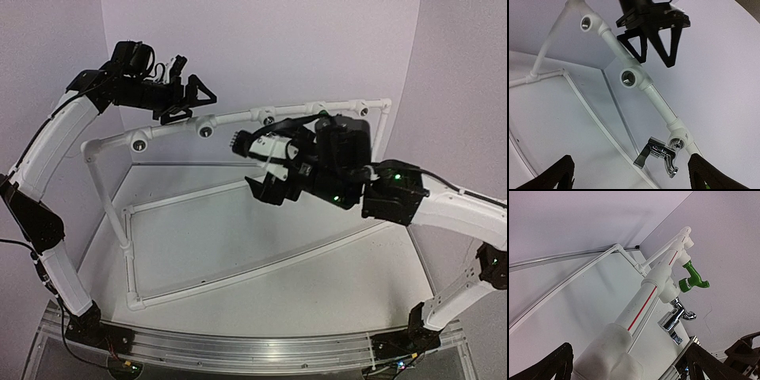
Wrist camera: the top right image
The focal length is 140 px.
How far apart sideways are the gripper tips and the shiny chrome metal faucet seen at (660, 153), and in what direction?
4.2 centimetres right

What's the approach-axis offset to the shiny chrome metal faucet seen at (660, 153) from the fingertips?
7.1 centimetres

